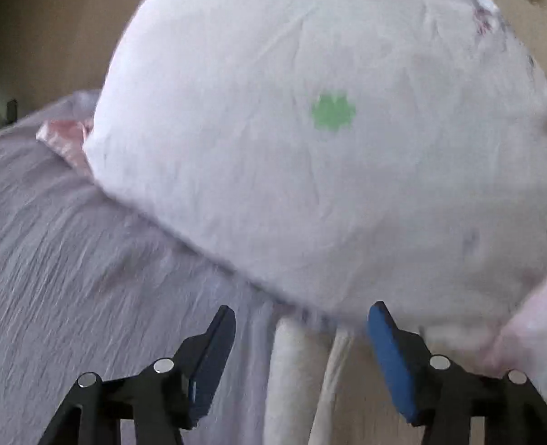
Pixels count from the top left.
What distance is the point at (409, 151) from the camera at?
175mm
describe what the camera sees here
A white, pillow-like fabric item with a green mark lies on grey-purple cloth, with cream and pink fabric nearby and dark gripper fingers at the bottom edge.
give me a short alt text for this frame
Gripper fingers near soft fabrics on grey-purple cloth
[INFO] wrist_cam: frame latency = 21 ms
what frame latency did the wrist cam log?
The logged frame latency is 21 ms.
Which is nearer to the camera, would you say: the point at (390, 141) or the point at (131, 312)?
The point at (131, 312)
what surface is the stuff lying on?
It's on a wrinkled grey-purple fabric, like a bedsheet.
